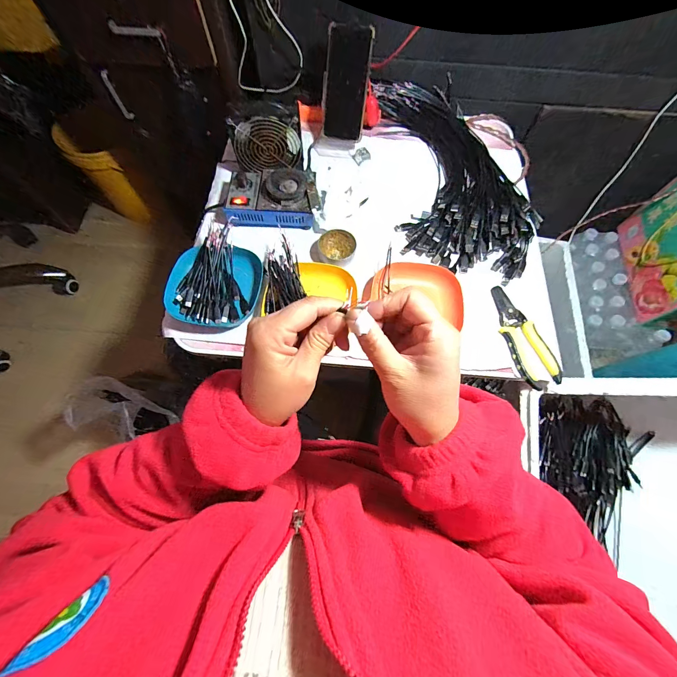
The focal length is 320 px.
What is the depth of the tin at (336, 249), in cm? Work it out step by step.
Edge pixels: (316, 245), (356, 245)
True size: about 6.8 cm
Size in pixels = 356 - 316 = 40 px
Depth = focal length * true size / size in pixels = 320 * 6.8 / 40 = 54.4 cm
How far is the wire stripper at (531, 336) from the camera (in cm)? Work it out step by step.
Edge pixels: (499, 286), (555, 383)
True size: about 17.3 cm
Size in pixels = sqrt((555 - 499)^2 + (383 - 286)^2) = 112 px
Depth = focal length * true size / size in pixels = 320 * 17.3 / 112 = 49.4 cm
